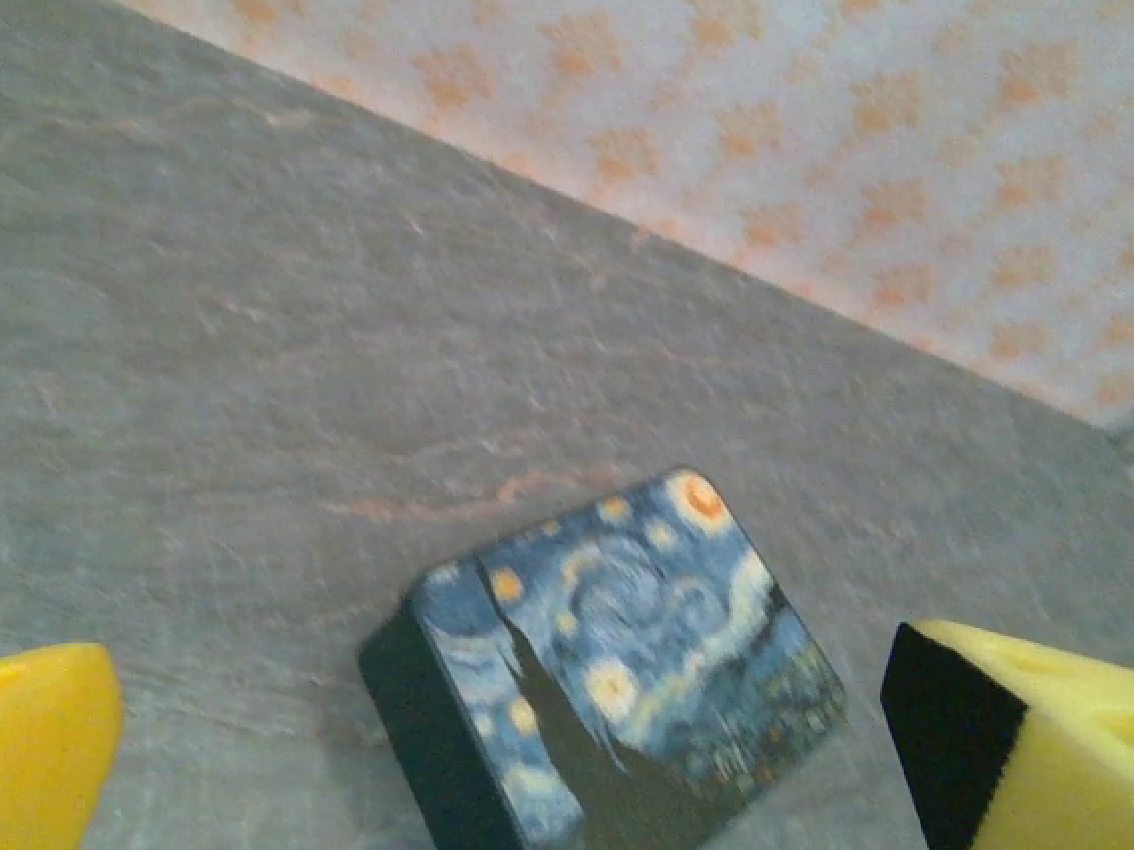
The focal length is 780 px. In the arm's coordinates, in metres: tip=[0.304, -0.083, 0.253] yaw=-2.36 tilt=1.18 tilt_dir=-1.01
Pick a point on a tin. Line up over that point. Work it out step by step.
Tin: at (608, 692)
Spot straight below the gripper: below the image
Error right in the image ≈ 0.130 m
Error up in the image ≈ 0.058 m
Image right, in the arm's axes = (cos(yaw), sin(yaw)) = (cos(-2.36), sin(-2.36)) = (-0.710, -0.704)
Image up, in the arm's axes = (-sin(yaw), cos(yaw)) = (0.704, -0.710)
Move = error right × image right + error up × image up = 0.130 × (-0.710, -0.704) + 0.058 × (0.704, -0.710) = (-0.051, -0.133) m
Target = tip + move = (0.304, -0.083) + (-0.051, -0.133) = (0.253, -0.216) m
Distance to move = √((-0.051)² + (-0.133)²) = 0.142 m
Lined up to begin with (within 0.02 m)? 0.142 ≥ 0.02, so no
